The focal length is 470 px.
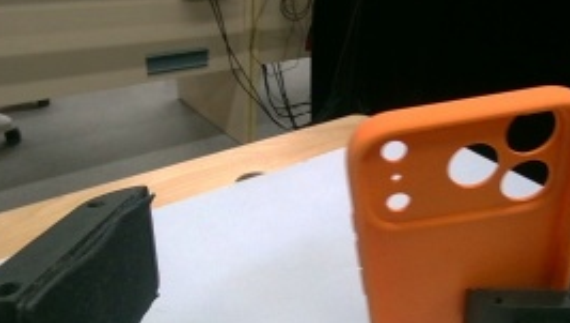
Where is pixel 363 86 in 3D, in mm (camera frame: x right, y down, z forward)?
(280, -261, 1615)

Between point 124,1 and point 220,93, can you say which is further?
point 220,93

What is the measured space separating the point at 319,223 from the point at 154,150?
4.982ft

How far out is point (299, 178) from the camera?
1.615 feet

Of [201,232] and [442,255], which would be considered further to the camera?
[201,232]

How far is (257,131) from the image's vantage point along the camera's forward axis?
1935 millimetres

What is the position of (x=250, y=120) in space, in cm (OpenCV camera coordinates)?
(-13.1, -16.1, 187.4)

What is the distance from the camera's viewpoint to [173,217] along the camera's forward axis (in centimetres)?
42.5

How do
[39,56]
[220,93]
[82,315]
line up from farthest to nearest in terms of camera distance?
[220,93] → [39,56] → [82,315]

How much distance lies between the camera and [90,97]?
2214 millimetres

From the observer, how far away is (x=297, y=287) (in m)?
0.354

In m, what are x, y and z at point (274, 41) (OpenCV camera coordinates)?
(-0.036, -0.450, 1.771)

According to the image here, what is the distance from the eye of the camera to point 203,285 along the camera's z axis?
13.90 inches

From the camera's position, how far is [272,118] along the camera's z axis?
6.333 feet

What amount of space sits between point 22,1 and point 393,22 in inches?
42.33

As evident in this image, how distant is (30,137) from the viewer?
6.100 ft

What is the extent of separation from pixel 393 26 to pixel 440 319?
1494 millimetres

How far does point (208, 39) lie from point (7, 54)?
58.7 centimetres

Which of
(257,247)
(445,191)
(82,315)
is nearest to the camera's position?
(82,315)

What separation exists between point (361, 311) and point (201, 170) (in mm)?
272

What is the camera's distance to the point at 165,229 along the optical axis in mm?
408

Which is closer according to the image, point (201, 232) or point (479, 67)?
point (201, 232)

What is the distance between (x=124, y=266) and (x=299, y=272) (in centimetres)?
29.8
